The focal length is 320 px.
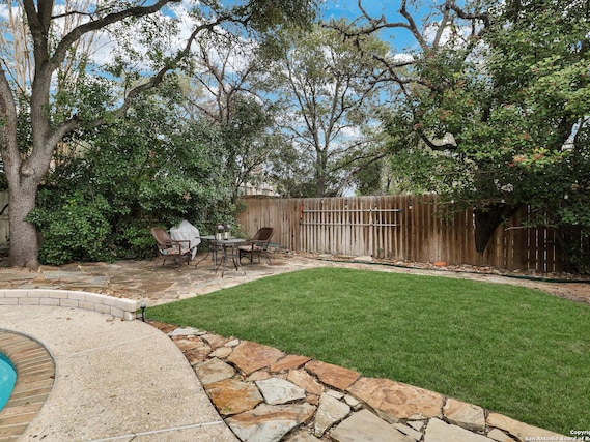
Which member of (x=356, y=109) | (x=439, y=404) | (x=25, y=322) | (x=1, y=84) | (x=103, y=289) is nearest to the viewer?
(x=439, y=404)

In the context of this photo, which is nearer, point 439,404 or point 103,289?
point 439,404

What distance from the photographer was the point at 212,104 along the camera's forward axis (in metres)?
13.3

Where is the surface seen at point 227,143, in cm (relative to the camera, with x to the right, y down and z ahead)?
(-187, -215, 868)

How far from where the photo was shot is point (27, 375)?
2125 millimetres

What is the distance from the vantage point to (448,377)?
217 centimetres

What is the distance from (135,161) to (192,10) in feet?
13.1

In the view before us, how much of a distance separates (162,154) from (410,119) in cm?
569

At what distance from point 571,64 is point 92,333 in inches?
275

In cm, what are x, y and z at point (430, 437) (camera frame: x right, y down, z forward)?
(68, 108, 162)

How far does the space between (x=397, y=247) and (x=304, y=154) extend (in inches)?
206

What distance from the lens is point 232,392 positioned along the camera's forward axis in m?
1.99

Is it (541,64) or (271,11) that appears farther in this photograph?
(271,11)

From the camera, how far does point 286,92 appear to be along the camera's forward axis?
11128 millimetres

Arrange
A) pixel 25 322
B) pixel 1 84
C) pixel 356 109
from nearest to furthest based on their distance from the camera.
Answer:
pixel 25 322
pixel 1 84
pixel 356 109

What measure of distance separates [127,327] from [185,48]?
637 centimetres

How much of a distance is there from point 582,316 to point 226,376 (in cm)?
375

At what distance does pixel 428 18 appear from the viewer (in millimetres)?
7705

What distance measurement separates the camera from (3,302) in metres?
3.70

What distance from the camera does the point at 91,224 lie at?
6505 mm

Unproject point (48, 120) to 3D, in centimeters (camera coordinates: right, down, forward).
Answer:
(-498, -203, 619)

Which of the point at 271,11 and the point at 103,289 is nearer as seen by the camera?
the point at 103,289

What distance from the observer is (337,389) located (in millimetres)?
2017
